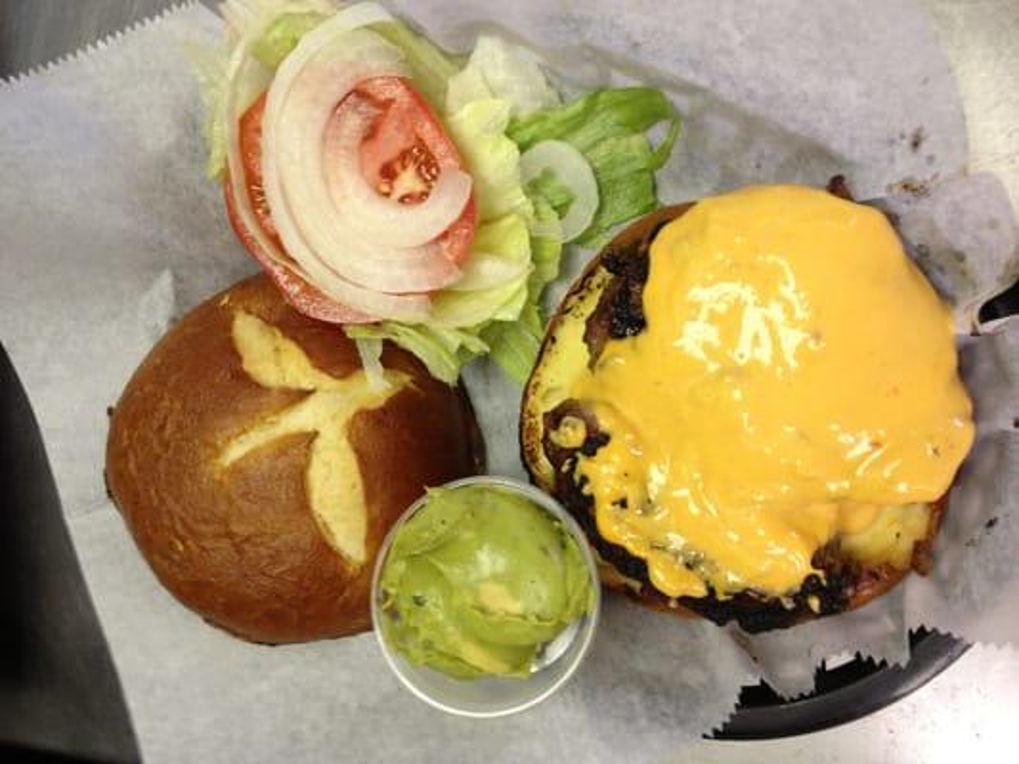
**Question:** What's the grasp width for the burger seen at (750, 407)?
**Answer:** around 0.113 meters

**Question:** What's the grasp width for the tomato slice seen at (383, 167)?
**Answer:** around 0.067 meters

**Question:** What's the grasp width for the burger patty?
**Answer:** around 0.095 meters

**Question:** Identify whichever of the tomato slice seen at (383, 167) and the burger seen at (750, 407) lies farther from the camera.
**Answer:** the tomato slice

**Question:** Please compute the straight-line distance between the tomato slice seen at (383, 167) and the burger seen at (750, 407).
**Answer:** around 0.138 meters

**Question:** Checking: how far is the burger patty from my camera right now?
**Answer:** around 0.453 meters

